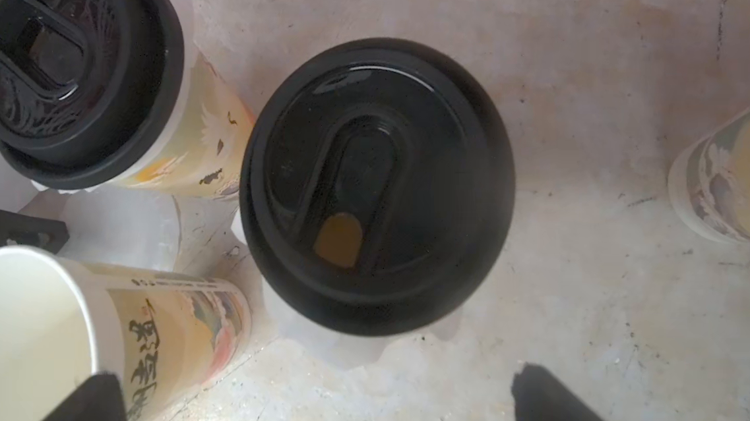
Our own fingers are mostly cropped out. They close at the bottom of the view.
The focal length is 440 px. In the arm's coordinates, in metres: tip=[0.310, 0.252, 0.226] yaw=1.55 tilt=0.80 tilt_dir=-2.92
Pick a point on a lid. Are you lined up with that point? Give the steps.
Lid: at (380, 159)
Where the gripper would land if lowered straight down: (392, 342)
Offset right in the picture ≈ 0.014 m, ignoring height (the point only appears left of the landing spot because of the viewpoint)
Offset up in the picture ≈ 0.059 m
Picture right, in the arm's axes = (cos(yaw), sin(yaw)) = (cos(1.55), sin(1.55)) = (0.021, 1.000)
Picture up, in the arm's axes = (-sin(yaw), cos(yaw)) = (-1.000, 0.021)
Move = offset right × picture right + offset up × picture up = 0.014 × (0.021, 1.000) + 0.059 × (-1.000, 0.021) = (-0.059, 0.015) m
Goal = tip + move = (0.310, 0.252) + (-0.059, 0.015) = (0.251, 0.267) m
Distance to move = √((-0.059)² + 0.015²) = 0.061 m
Lined up (within 0.02 m)? 0.061 ≥ 0.02, so no
